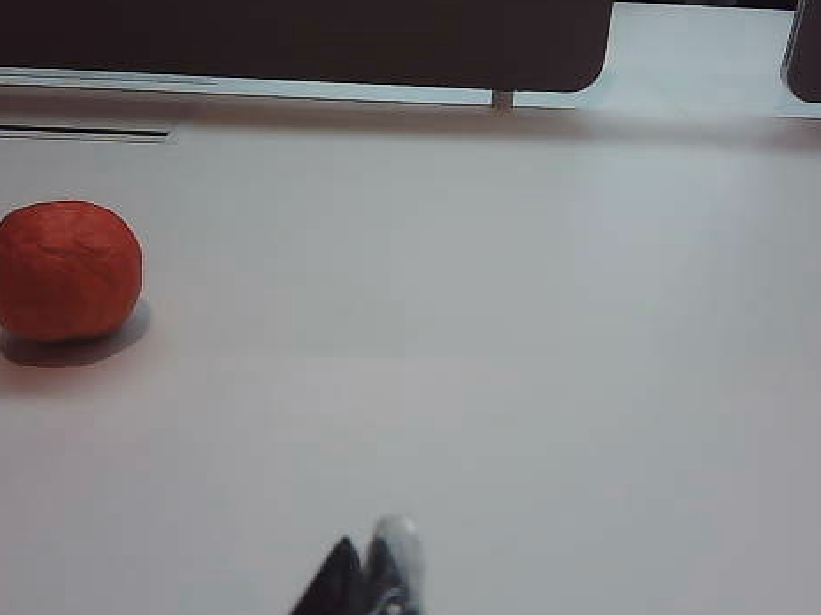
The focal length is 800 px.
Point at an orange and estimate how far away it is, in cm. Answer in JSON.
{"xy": [62, 271], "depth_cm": 38.7}
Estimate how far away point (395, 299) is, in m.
0.487
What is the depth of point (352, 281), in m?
0.504
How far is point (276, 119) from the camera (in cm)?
78.5
